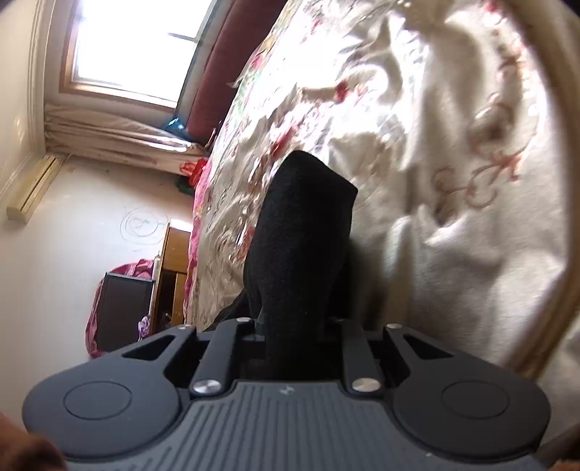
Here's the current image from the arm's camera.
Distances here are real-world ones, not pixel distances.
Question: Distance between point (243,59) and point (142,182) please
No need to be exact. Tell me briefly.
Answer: Estimated: 1.6 m.

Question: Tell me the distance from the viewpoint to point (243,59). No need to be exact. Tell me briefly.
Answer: Roughly 1.8 m.

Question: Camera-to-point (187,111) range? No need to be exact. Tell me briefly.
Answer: Approximately 2.2 m.

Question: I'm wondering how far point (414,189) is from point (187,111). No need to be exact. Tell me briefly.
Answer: It comes to 2.6 m.

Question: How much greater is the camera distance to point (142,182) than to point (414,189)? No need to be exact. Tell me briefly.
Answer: It's 2.4 m farther away.

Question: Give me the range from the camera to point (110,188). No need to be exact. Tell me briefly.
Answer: About 2.3 m.

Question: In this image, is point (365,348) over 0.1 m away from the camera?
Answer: no

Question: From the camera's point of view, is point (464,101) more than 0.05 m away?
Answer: yes

